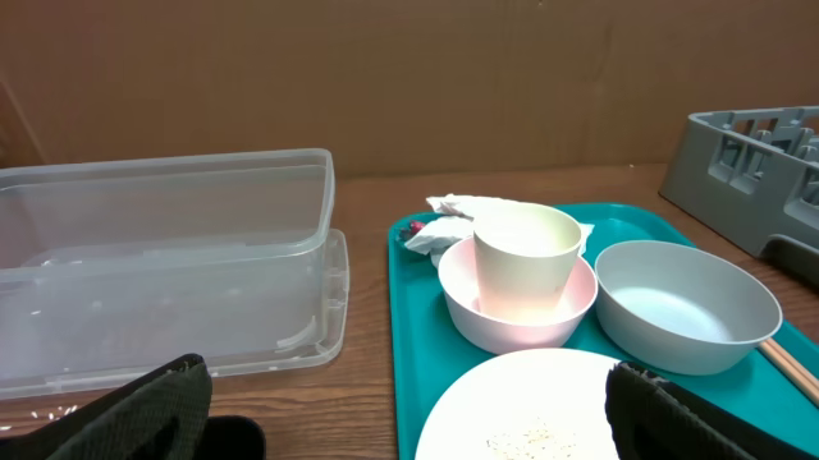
**Suppose two copies of the bowl at (x=689, y=312) slid sideways at the same speed in opposite directions. Which way, left or right, is the one that exits the photo first going? Answer in JSON.**
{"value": "right"}

**Would a small pan to the right move the bowl at (x=689, y=312) closer to the edge of the picture? Answer in JSON.**
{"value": "no"}

